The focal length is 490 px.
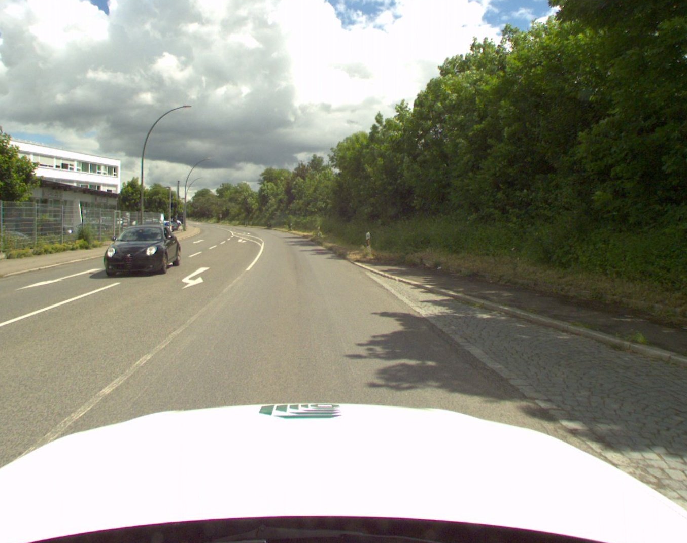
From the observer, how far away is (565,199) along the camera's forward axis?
1164 cm

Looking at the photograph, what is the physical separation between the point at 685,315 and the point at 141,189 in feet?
135

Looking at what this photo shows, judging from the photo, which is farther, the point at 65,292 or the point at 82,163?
the point at 82,163

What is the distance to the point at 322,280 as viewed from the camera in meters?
12.7

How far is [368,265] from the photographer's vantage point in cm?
1610

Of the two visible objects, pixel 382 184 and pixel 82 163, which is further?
pixel 82 163

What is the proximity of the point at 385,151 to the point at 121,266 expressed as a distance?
14.6m

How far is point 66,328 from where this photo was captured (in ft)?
22.2

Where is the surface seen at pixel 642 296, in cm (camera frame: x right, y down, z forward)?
(499, 37, 902)

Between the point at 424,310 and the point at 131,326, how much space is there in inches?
188

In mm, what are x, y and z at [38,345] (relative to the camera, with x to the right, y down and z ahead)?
(-3785, 902, 5855)

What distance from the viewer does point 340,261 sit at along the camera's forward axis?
1836 centimetres

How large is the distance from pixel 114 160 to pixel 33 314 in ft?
249

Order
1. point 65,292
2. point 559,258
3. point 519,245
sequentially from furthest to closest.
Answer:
point 519,245 > point 559,258 > point 65,292

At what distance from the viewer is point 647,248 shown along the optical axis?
10009 mm

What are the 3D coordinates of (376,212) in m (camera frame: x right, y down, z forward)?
(1.59, -3.12, 25.96)

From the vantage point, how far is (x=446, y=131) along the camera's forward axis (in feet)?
66.0

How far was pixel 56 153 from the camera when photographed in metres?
61.7

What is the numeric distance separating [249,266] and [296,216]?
53.0 meters

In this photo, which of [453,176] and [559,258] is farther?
[453,176]

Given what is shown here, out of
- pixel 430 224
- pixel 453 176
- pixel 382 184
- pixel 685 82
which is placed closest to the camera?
pixel 685 82

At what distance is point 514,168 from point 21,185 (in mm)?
19715

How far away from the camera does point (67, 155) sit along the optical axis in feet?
208
